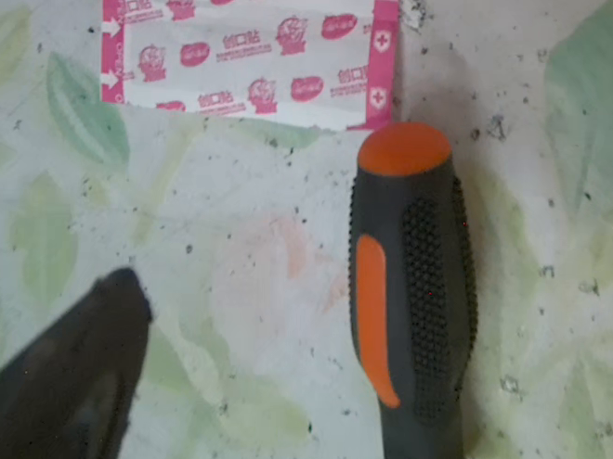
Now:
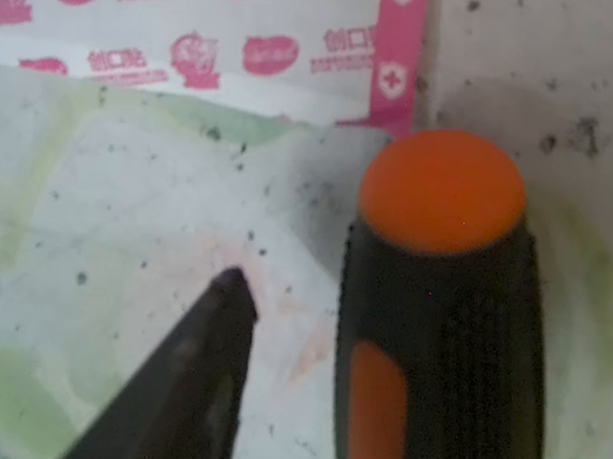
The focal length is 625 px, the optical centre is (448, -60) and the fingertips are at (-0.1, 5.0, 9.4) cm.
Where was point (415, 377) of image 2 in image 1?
[389, 254]
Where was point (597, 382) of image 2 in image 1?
[521, 296]
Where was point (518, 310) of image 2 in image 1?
[447, 212]
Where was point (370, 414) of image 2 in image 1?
[367, 287]
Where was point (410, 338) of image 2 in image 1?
[385, 228]
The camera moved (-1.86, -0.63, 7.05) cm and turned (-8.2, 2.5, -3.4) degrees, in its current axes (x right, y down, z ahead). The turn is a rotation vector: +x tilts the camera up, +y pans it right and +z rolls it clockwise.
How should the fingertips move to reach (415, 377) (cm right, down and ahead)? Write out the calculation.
Same point in image 1: (389, 254)
Lens distortion: small
Corrected for the turn = (389, 254) rotated by (8.2, -2.5, 3.4) degrees = (351, 146)
Parallax in y = 146 - 377 = -231 px
Pixels from centre = 146 - (-60) = 206 px
Depth = (focal length * move down - pixels from centre * move ahead) / parallax = (625 * (-0.63) - 206 * 7.05) / (-231) = (-393.75 - 1452.3) / (-231) = -1846.05 / (-231) = 8.0 cm
Right of the camera: about -0.4 cm
Down from the camera: about 5.2 cm
From the fingertips = (right, down, depth) - fingertips = (-0.4, 5.2, 8.0) - (-0.1, 5.0, 9.4) = (-0.3, 0.2, -1.4) cm
Is that point where the fingertips would close? yes
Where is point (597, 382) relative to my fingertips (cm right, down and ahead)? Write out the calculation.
Same point in image 1: (521, 296)
Lens distortion: small
Corrected for the turn = (521, 296) rotated by (8.2, -2.5, 3.4) degrees = (472, 187)
Parallax in y = 187 - 382 = -195 px
Pixels from centre = 187 - (-60) = 247 px
Depth = (focal length * move down - pixels from centre * move ahead) / parallax = (625 * (-0.63) - 247 * 7.05) / (-195) = (-393.75 - 1741.35) / (-195) = -2135.1 / (-195) = 10.9 cm
Right of the camera: about 2.6 cm
Down from the camera: about 7.2 cm
From the fingertips = (right, down, depth) - fingertips = (2.6, 7.2, 10.9) - (-0.1, 5.0, 9.4) = (2.7, 2.2, 1.5) cm
Is that point where the fingertips would close? no
